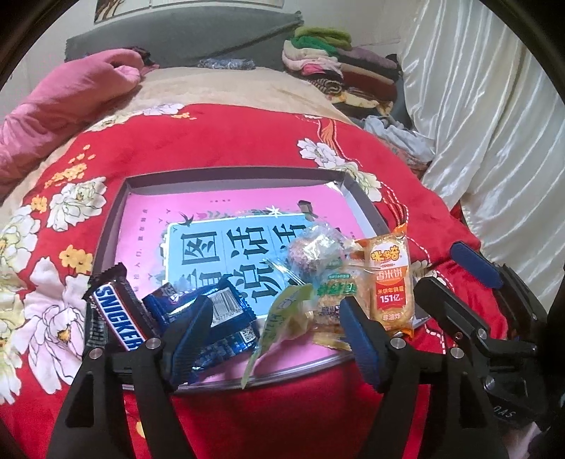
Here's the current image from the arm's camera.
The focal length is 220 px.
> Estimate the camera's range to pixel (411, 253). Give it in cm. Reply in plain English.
From where the picture was taken, pixel (411, 253) is about 23.6 centimetres away.
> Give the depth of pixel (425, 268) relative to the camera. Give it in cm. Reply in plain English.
The z-distance from the camera to pixel (425, 268) is 24.9 centimetres.
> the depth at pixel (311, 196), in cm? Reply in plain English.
The range from the camera to pixel (311, 196) is 28.2 centimetres.
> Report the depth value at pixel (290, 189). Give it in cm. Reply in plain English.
The image puts pixel (290, 189) at a depth of 28.5 centimetres.
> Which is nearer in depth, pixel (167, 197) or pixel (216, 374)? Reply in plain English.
From the camera's viewpoint, the closer of pixel (167, 197) and pixel (216, 374) is pixel (216, 374).
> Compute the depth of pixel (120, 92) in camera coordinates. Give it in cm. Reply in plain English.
The camera is separated from pixel (120, 92) by 49.1 centimetres.
